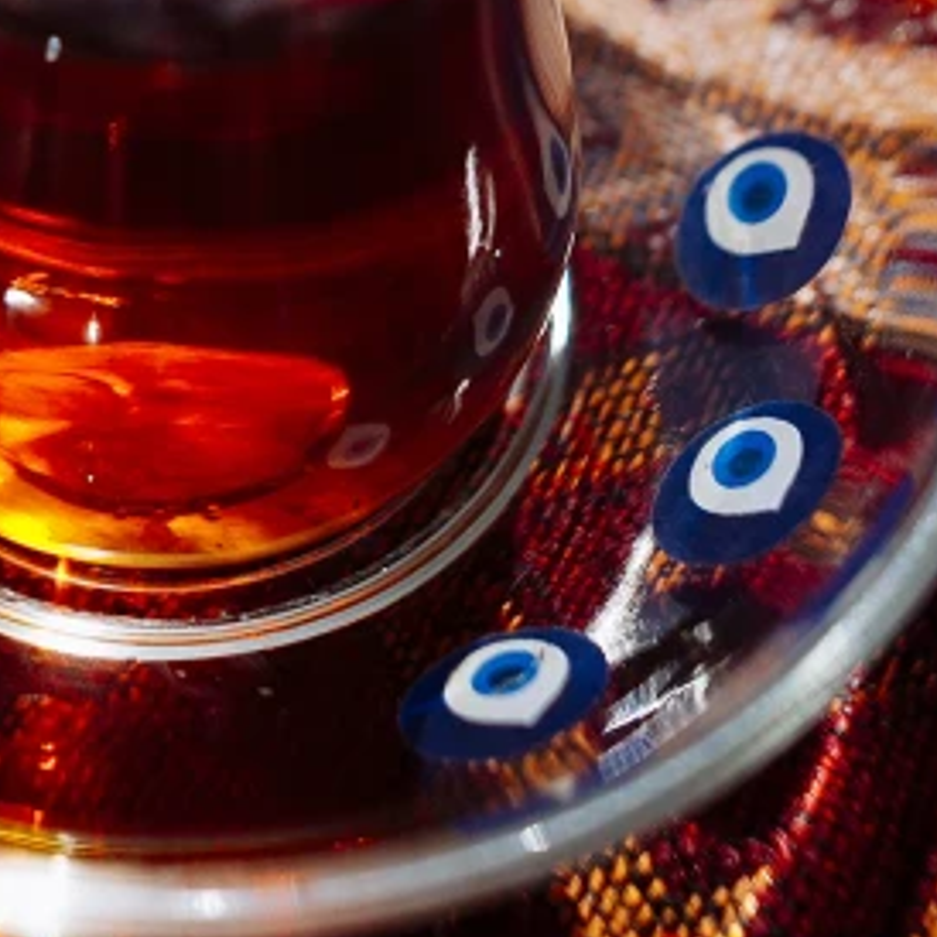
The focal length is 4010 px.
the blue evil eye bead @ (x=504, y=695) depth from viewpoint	22 cm.
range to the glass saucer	23 cm.
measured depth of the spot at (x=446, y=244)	23 cm.
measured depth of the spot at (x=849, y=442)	24 cm.
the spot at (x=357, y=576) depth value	24 cm.
